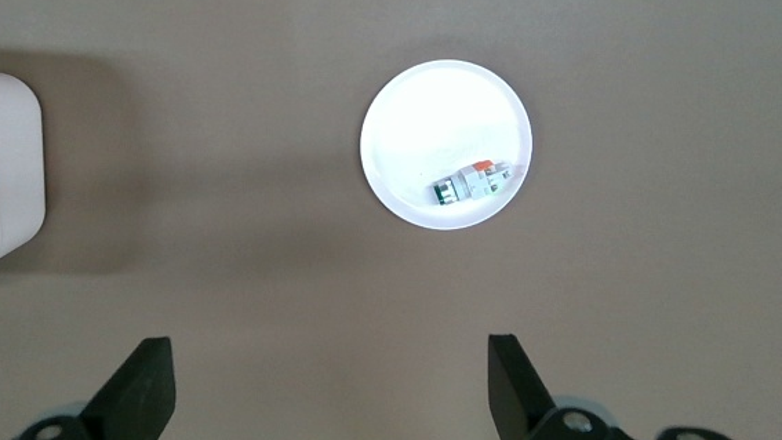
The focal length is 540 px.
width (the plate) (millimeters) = 187
